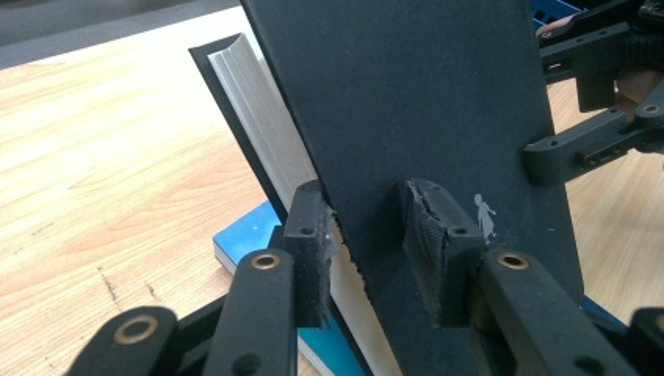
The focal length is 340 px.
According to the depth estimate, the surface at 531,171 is 6.6 in from the camera.
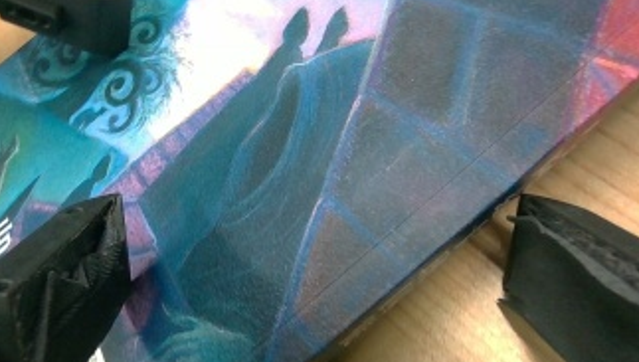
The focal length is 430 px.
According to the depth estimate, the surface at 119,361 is 3.7 in from the camera.
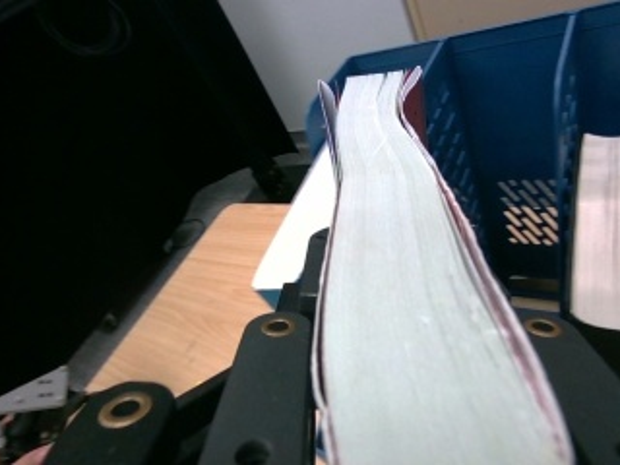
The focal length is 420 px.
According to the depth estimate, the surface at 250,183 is 77.8 in from the camera.
